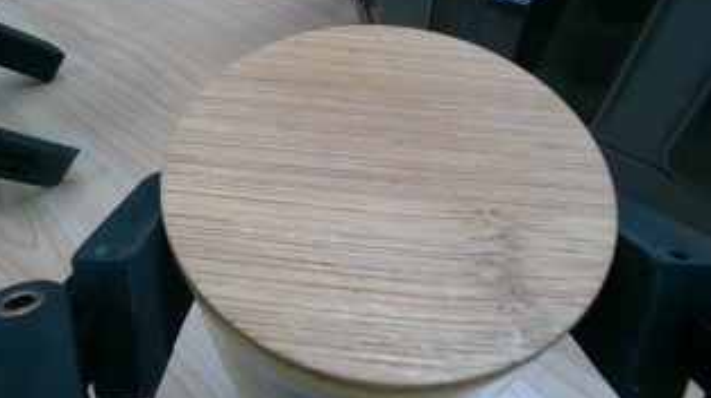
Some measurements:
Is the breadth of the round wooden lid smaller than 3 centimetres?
No.
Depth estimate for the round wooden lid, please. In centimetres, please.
6.1
